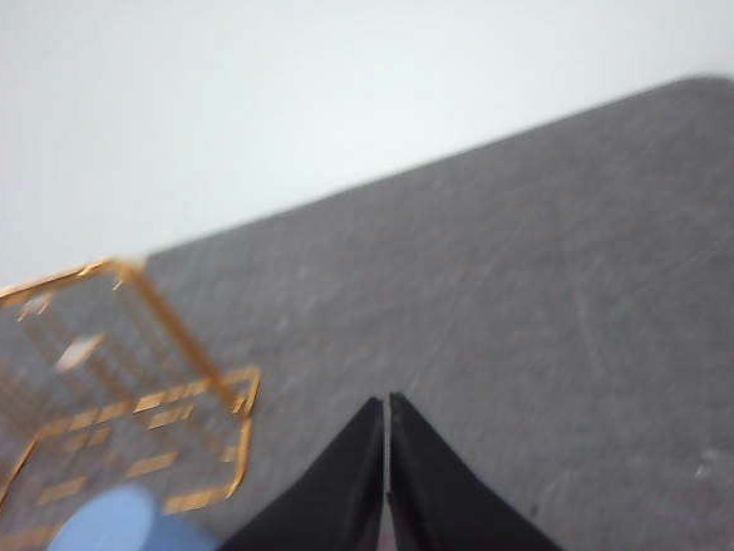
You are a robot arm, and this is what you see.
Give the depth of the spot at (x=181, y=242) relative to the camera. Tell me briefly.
0.81 m or so.
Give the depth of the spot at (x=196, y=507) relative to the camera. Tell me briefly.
0.41 m, roughly.
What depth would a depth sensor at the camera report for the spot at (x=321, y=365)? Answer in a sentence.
The camera is 0.48 m from the spot at (x=321, y=365).
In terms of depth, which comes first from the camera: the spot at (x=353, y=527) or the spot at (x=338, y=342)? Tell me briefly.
The spot at (x=353, y=527).
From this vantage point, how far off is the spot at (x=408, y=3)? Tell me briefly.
Close to 0.65 m.
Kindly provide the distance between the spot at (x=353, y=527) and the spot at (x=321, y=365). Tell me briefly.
~0.41 m
